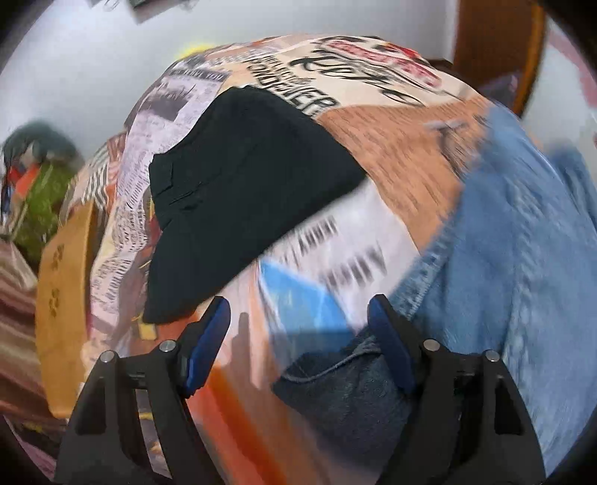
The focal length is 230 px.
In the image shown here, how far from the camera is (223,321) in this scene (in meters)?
0.098

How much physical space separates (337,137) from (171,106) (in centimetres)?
36.7

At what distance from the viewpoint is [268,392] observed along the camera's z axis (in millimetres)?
116

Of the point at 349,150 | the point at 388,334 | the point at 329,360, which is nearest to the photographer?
the point at 388,334

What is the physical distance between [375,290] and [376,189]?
7.4 centimetres

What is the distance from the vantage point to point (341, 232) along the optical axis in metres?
0.148

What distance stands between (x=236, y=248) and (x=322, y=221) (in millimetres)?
71

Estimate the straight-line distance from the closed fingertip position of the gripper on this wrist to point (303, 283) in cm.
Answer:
1.3

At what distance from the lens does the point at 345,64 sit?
32.8 cm

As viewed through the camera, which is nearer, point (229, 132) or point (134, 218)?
point (229, 132)

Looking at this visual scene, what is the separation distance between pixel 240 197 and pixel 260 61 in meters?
0.385

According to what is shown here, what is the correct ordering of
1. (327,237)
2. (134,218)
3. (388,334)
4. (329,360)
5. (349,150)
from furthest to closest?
(134,218) > (349,150) > (327,237) > (329,360) > (388,334)

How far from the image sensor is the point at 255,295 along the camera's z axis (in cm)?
15.3

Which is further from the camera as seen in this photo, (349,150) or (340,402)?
(349,150)

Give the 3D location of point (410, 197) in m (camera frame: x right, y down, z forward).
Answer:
(0.080, -0.031, 0.150)

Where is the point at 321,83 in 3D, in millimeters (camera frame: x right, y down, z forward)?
(29, -216, 261)

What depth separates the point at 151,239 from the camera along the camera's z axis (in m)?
0.277

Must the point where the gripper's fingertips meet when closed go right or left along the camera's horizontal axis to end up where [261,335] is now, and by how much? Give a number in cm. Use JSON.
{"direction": "left", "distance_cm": 2.5}

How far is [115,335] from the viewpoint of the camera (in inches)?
6.95

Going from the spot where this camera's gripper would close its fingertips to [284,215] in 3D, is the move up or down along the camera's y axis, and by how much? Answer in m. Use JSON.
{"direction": "up", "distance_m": 0.053}

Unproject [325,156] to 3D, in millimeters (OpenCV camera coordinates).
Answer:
(19, -61, 159)

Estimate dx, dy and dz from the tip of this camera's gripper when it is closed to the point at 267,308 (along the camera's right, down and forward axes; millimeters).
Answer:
(-21, 9, 13)

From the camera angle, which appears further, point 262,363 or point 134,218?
point 134,218

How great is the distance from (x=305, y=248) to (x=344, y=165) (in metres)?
0.065

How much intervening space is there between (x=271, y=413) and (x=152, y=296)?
158 millimetres

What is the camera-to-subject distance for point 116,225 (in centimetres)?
29.8

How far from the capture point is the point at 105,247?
0.295 meters
